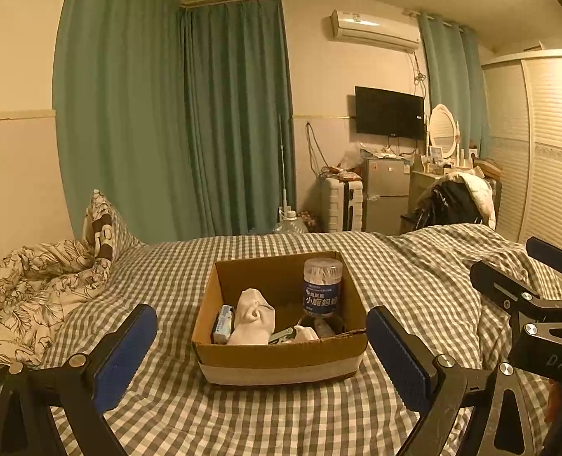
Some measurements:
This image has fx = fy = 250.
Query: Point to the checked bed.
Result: 230,439
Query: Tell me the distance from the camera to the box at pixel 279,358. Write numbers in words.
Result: Two hundred sixty-eight millimetres
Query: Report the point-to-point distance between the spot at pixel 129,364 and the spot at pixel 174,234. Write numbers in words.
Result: One thousand seven hundred fifty-four millimetres
